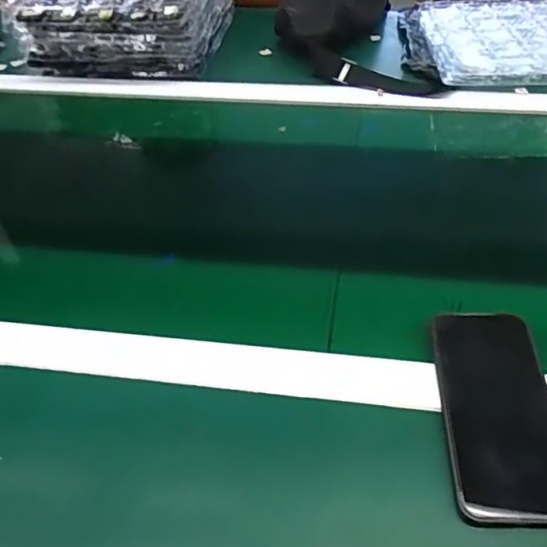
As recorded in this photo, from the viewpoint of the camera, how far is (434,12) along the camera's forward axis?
2.705 feet

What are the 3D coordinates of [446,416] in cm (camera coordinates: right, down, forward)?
(12.5, 10.3, 40.0)

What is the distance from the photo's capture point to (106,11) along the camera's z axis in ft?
2.45

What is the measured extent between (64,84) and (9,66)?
0.486ft

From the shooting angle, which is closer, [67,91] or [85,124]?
[67,91]

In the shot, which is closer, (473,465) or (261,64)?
(473,465)

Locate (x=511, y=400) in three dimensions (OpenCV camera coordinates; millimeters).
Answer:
(170, 90, 392)

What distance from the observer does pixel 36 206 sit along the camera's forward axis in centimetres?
105.3

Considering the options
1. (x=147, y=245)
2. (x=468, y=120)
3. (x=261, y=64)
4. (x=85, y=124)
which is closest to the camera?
(x=468, y=120)

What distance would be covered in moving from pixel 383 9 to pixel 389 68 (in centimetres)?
9.7

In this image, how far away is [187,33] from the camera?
74.7 cm

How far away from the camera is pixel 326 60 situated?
736 millimetres

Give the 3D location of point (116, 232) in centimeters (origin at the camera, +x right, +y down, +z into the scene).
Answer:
(-33.9, -9.0, 122.1)

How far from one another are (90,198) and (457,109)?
0.74 m

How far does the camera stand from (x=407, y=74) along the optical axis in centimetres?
77.8

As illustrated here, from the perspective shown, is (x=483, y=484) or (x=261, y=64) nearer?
(x=483, y=484)

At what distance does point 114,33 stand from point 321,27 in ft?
0.93

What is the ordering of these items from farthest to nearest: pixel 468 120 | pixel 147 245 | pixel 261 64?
pixel 147 245 > pixel 261 64 > pixel 468 120

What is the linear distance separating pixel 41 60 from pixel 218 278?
0.50 m

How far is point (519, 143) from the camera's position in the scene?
0.75 meters

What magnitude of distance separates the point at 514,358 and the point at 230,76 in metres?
0.59

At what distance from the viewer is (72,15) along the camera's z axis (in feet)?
2.44

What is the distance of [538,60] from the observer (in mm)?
674
